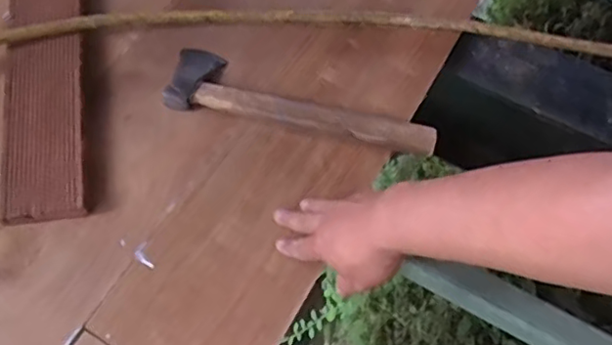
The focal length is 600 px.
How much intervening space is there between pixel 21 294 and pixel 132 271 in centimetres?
11.0

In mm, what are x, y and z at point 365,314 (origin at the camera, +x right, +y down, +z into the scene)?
(190, 457, 1957)

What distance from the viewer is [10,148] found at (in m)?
0.632

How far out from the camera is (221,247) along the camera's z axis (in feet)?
2.039

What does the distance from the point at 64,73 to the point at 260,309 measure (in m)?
0.350

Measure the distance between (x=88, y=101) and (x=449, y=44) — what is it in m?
0.430

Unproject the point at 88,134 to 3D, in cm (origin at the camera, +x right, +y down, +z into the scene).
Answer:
(-24.0, -4.2, 65.7)

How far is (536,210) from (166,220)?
39.6 cm

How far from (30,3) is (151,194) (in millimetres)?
280

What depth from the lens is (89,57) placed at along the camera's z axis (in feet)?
2.294

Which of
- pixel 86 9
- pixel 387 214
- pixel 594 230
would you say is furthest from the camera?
pixel 86 9

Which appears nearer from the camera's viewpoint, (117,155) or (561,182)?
(561,182)

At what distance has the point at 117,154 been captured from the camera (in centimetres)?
65.6

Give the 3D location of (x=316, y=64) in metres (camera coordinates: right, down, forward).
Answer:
(0.012, -0.129, 0.725)

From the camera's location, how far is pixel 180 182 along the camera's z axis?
2.133ft

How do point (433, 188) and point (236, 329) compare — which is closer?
point (433, 188)

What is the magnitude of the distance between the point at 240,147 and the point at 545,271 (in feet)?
1.270

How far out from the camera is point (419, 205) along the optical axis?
43.9cm

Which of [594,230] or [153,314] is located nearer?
[594,230]

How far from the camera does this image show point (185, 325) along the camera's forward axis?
585 mm

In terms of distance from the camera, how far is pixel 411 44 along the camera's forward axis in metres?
0.745

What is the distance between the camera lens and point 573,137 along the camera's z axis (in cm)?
71.9

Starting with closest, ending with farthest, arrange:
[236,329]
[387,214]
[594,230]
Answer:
[594,230] < [387,214] < [236,329]
